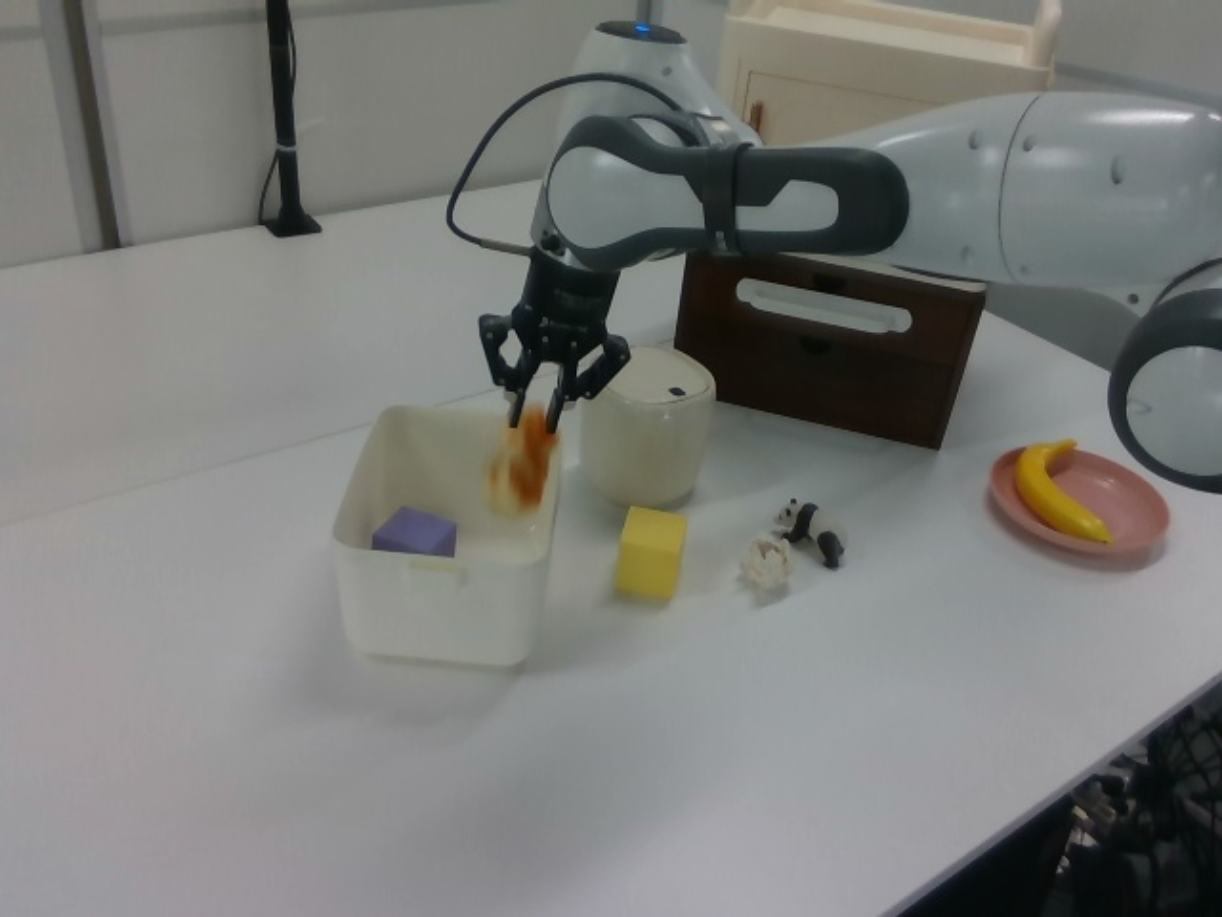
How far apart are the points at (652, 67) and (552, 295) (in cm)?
20.0
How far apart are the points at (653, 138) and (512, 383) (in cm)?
31.5
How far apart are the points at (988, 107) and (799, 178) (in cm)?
11.4
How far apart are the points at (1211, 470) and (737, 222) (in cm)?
30.1
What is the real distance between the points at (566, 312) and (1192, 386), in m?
0.508
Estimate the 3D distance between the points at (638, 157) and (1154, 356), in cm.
33.4
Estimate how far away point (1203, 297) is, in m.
0.587
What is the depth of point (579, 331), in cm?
99.3
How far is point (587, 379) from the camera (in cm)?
103.8
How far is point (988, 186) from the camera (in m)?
0.652
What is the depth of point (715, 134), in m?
0.813
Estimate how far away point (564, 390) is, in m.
1.027
